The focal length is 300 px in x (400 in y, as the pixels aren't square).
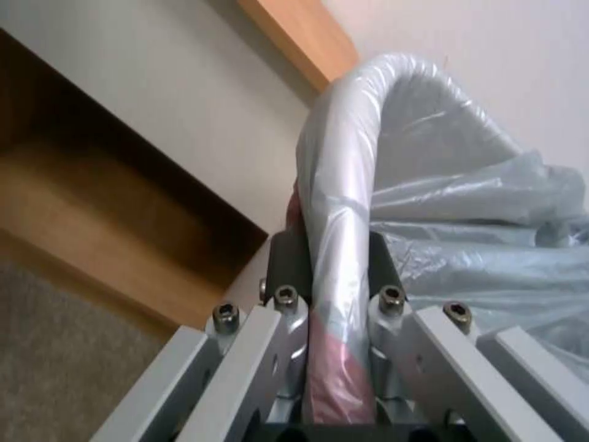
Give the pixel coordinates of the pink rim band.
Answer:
(334, 375)

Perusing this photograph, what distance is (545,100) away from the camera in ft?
2.060

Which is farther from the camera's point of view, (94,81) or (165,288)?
(165,288)

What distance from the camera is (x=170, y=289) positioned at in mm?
503

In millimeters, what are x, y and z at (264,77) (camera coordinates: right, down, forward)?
(-28, -102, 279)

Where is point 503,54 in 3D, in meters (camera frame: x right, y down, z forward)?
(0.413, -0.248, 0.585)

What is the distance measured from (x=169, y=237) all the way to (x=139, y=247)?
58 mm

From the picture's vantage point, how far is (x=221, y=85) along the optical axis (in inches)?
11.18

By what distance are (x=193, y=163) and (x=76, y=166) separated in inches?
11.92

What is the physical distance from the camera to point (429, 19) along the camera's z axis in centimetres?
55.6

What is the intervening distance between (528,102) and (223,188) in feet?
2.192

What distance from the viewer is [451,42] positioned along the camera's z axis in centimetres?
57.6

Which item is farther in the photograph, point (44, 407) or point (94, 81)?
point (44, 407)

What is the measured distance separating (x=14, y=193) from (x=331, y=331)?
20.39 inches

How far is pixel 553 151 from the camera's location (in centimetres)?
68.7

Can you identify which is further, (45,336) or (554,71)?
(554,71)

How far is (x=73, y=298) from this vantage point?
453 mm

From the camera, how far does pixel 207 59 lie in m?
0.272
